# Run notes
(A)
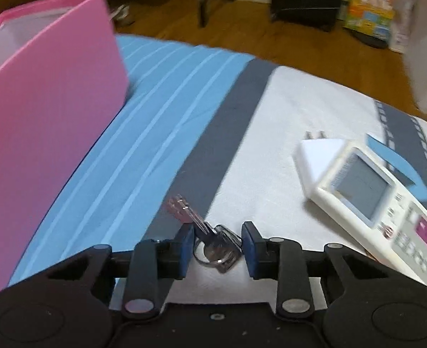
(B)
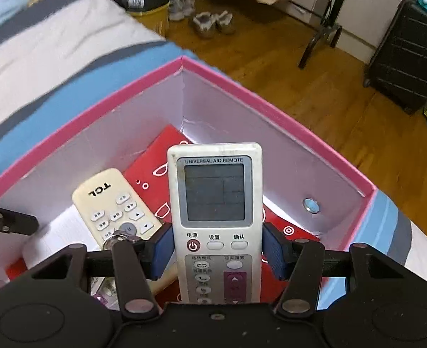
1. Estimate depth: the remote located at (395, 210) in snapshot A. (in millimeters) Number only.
138
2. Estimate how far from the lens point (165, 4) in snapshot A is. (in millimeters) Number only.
1302
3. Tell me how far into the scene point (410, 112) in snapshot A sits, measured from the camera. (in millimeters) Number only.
877
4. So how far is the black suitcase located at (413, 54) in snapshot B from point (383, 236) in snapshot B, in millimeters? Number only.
1145
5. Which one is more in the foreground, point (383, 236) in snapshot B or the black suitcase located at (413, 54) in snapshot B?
point (383, 236) in snapshot B
